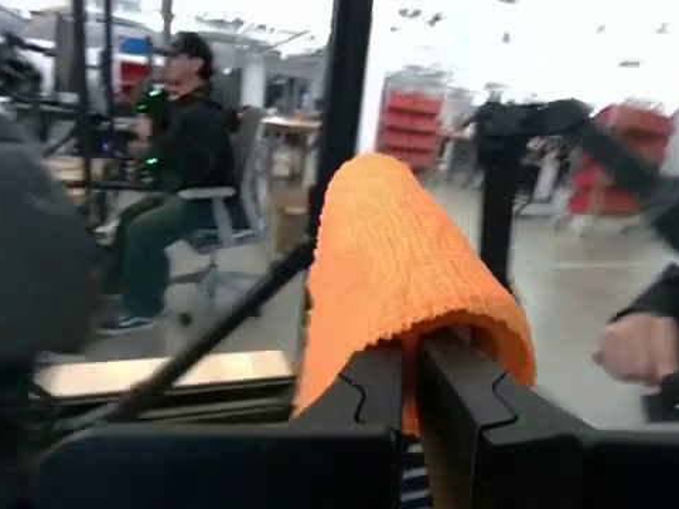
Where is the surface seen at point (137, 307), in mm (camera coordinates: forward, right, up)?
(2284, -984, -261)

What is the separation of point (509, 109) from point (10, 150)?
0.542m

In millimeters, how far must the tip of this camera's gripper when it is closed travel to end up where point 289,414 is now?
500

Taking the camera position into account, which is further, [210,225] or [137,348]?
[210,225]

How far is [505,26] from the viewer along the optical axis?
4.442m

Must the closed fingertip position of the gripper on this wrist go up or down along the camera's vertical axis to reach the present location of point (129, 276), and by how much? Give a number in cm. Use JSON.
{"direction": "down", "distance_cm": 8.6}

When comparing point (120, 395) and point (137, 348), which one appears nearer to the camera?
point (120, 395)

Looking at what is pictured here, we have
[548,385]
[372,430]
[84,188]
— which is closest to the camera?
[372,430]

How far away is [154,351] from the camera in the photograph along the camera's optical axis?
6.947 feet

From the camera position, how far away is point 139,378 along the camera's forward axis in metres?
0.611

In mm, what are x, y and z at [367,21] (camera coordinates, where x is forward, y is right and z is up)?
(442, 27, 225)

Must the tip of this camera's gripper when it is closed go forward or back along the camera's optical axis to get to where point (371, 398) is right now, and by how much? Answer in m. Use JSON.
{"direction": "back", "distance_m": 0.043}

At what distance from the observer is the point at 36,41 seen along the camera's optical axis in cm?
275.9

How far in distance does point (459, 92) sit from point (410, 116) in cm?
55.1

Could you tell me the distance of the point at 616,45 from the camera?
4.063 m

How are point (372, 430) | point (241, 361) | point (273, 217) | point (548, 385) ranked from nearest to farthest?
1. point (372, 430)
2. point (241, 361)
3. point (548, 385)
4. point (273, 217)

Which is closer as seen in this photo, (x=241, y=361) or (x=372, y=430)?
(x=372, y=430)

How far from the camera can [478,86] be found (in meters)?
4.658

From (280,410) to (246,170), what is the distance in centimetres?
202.7

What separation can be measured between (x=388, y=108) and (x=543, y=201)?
2054 mm

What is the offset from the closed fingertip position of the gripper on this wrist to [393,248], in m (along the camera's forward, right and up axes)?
(0.004, -0.001, 0.021)

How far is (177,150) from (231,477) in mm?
2380

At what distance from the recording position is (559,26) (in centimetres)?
425.6

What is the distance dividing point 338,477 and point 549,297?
12.048 ft

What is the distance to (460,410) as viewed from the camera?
0.213ft

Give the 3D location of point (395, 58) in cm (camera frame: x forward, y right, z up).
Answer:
(478.5, 59.2, 205.1)

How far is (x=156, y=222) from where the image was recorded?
86.66 inches
